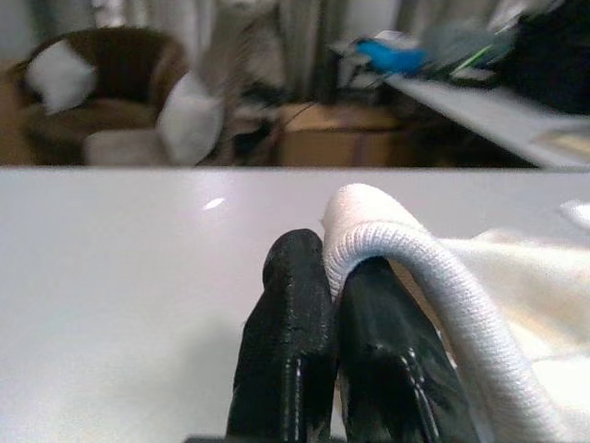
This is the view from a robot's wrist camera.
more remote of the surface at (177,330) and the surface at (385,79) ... The surface at (385,79)
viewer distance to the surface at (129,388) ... 26.2 centimetres
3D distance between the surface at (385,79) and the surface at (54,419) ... 122.6 centimetres
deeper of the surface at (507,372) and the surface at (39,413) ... The surface at (39,413)
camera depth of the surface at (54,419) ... 24.1 centimetres
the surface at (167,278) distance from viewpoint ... 35.9 centimetres
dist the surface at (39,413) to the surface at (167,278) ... 14.3 centimetres
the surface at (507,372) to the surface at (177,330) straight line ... 28.5 centimetres
